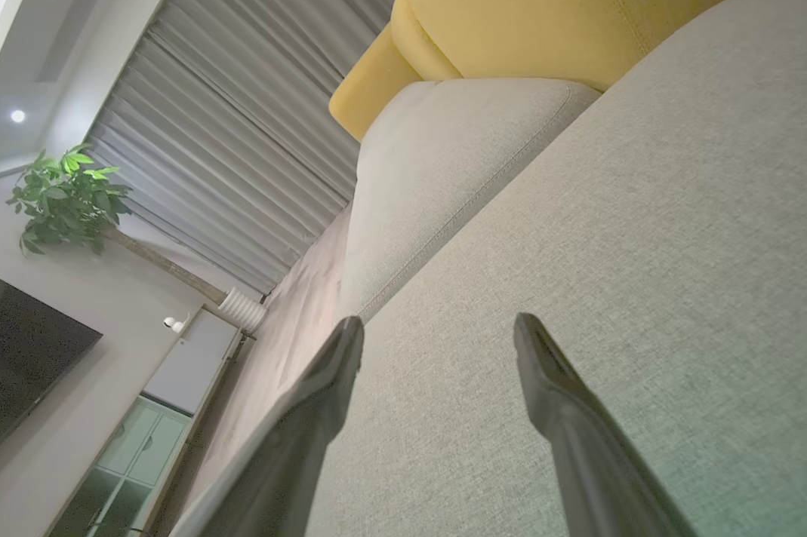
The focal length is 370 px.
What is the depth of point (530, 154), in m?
0.51
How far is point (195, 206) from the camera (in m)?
3.50
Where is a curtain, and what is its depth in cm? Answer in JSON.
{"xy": [236, 146], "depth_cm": 330.6}
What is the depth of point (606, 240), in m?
0.22
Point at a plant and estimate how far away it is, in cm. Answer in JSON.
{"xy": [69, 200], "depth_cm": 249.3}
